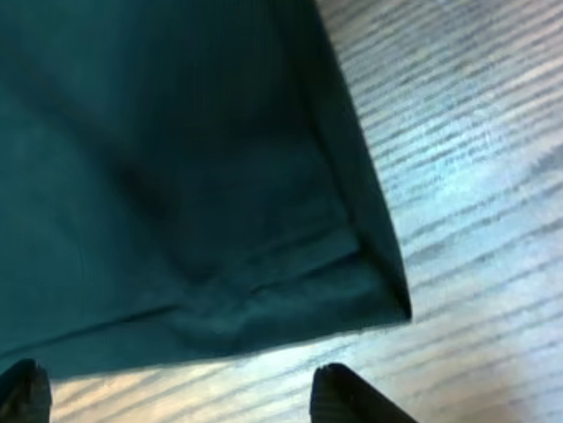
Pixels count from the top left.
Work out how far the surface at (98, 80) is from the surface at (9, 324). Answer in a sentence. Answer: As the crow flies, the surface at (98, 80) to the surface at (9, 324) is 9.6 cm.
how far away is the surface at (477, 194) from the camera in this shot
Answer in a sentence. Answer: The image puts the surface at (477, 194) at a depth of 14.4 cm.
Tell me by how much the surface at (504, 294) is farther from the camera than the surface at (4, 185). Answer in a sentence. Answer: The depth offset of the surface at (504, 294) relative to the surface at (4, 185) is 2.8 cm.
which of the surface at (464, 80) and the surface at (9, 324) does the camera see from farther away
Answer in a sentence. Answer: Between the surface at (464, 80) and the surface at (9, 324), the object deeper in the scene is the surface at (9, 324).
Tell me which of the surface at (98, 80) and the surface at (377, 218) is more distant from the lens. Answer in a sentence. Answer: For the surface at (98, 80) versus the surface at (377, 218), the deeper object is the surface at (377, 218).
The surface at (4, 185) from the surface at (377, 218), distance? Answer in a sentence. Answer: The vector from the surface at (4, 185) to the surface at (377, 218) has a length of 10.1 cm.
